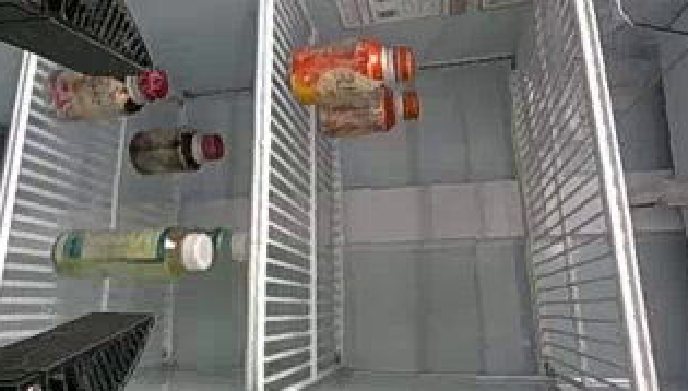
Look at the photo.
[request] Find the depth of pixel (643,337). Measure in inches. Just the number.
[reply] 13.3
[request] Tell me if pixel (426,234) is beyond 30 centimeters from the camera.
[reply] yep
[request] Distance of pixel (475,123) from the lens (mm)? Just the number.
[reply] 761
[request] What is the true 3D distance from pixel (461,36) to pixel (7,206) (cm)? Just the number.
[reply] 60.6
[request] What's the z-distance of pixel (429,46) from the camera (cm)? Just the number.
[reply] 70.5
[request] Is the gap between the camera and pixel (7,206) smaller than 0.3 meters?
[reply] nope
